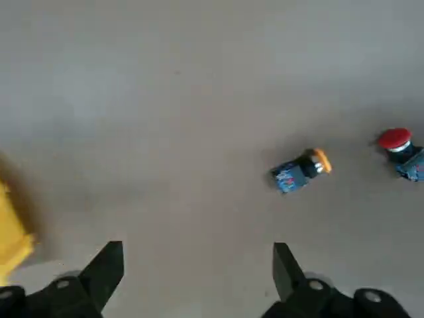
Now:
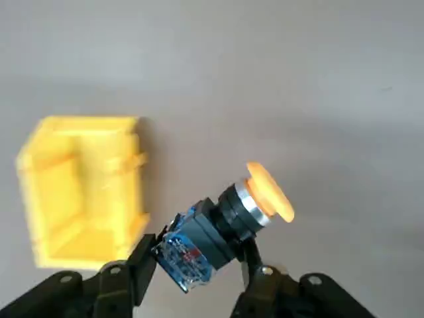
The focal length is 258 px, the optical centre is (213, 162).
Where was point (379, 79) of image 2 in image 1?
[150, 74]
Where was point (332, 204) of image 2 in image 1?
[164, 187]
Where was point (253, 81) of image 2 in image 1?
[53, 108]
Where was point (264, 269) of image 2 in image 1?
on the gripper
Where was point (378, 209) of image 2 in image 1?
[203, 179]
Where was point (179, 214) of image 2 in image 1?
moved
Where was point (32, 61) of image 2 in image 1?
out of view
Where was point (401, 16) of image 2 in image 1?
[141, 21]
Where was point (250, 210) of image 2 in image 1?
moved
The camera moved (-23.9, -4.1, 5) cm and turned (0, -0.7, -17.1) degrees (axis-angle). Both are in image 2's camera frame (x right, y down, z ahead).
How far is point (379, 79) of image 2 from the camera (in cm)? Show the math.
In image 1: (150, 74)
Lens distortion: small
Corrected for the turn = (150, 74) rotated by (0, 0.7, 17.1) degrees = (182, 60)
Shift in x = 182 - 379 = -197 px
Pixels from centre = 182 - 213 = -31 px
Depth = (focal length × move right - pixels from centre × move ahead) / shift = (258 × (-23.9) - (-31) × 5) / (-197) = (-6166.2 - (-155)) / (-197) = -6011.2 / (-197) = 30.5 cm
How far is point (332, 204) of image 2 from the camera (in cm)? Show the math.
In image 1: (164, 187)
Lens distortion: small
Corrected for the turn = (164, 187) rotated by (0, 0.7, 17.1) degrees = (162, 172)
Shift in x = 162 - 332 = -170 px
Pixels from centre = 162 - 213 = -51 px
Depth = (focal length × move right - pixels from centre × move ahead) / shift = (258 × (-23.9) - (-51) × 5) / (-170) = (-6166.2 - (-255)) / (-170) = -5911.2 / (-170) = 34.8 cm
